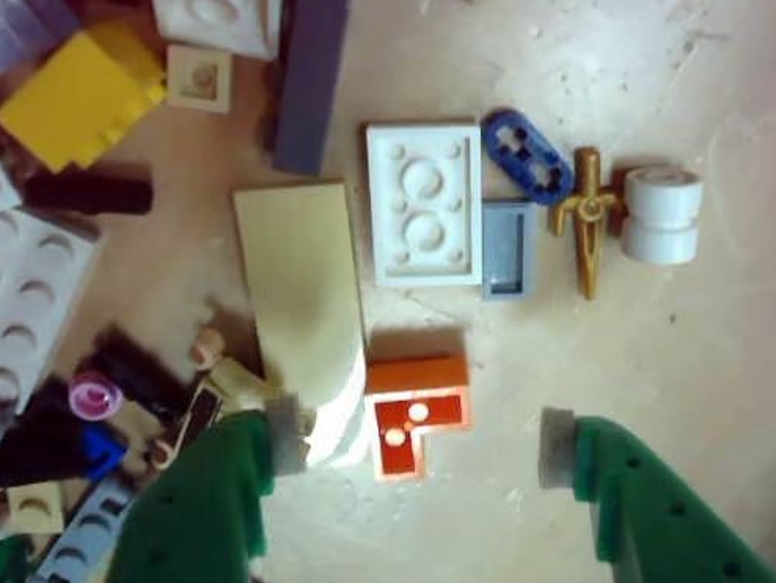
Input: If this photo were mirrored left-to-right, would the blue link appear on the right or left of the small orange L-shaped Lego at (412, 410)?
Output: left
Input: If someone meant to list the small orange L-shaped Lego at (412, 410) and the blue link from right to left but mistakenly went left to right, which would they name first, the blue link or the small orange L-shaped Lego at (412, 410)?
Output: the small orange L-shaped Lego
Input: Which of the small orange L-shaped Lego at (412, 410) or the blue link has the larger y coordinate if y increases downward in the image?
Output: the small orange L-shaped Lego
